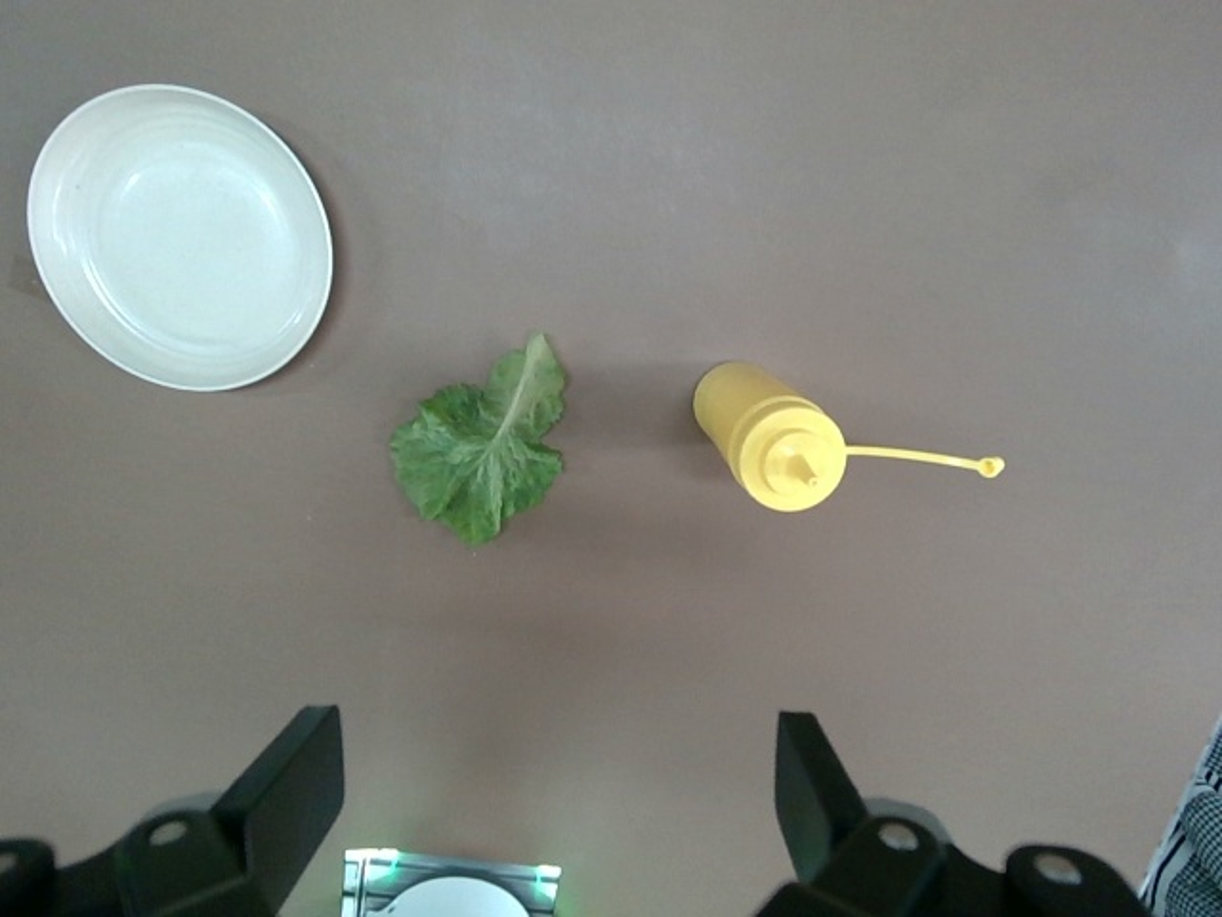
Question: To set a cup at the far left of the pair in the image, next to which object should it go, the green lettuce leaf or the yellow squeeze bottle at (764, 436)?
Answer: the green lettuce leaf

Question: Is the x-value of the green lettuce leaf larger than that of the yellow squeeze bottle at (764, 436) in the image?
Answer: no

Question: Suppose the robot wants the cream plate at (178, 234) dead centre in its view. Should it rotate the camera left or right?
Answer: left

